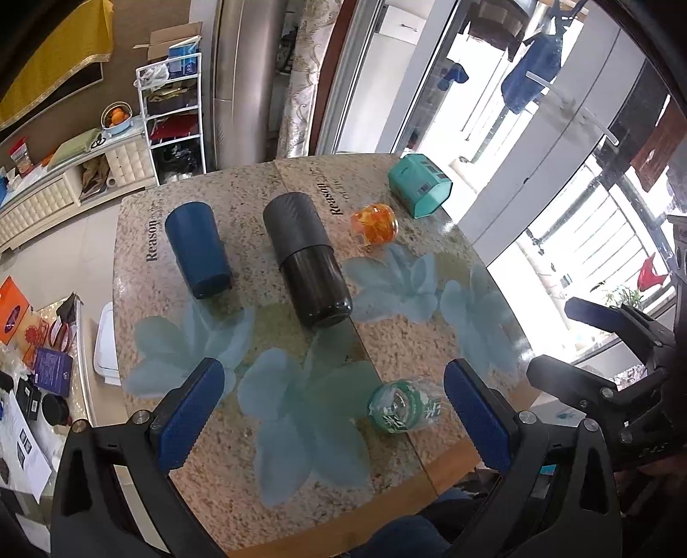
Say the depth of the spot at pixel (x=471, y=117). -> The camera is 1765 mm from the spot at pixel (x=471, y=117).
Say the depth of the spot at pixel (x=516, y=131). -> The camera is 1630 mm from the spot at pixel (x=516, y=131).
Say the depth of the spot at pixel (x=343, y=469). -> The camera is 251 mm from the spot at pixel (x=343, y=469).
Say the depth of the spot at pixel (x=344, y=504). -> The camera is 228 mm from the spot at pixel (x=344, y=504).
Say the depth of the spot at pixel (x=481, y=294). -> The camera is 436 mm from the spot at pixel (x=481, y=294).
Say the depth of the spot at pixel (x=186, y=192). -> The camera is 399 mm from the spot at pixel (x=186, y=192).
